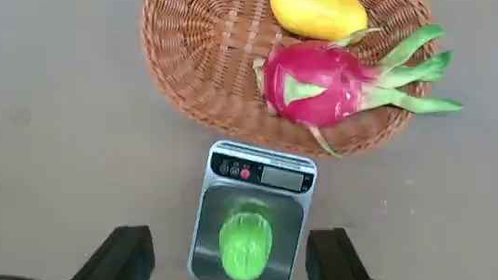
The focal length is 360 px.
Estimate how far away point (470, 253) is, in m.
0.511
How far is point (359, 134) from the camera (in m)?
0.440
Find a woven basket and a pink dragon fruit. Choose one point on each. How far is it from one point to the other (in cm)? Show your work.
Woven basket: pixel (209, 21), depth ≈ 47.2 cm
Pink dragon fruit: pixel (312, 82), depth ≈ 36.1 cm
Difference across the image ≈ 15.0 cm
Depth difference = 47.2 - 36.1 = 11.1 cm
Total distance = √(difference across the image² + depth difference²) = √(15.0² + 11.1²) = 18.7 cm
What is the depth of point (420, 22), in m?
0.406
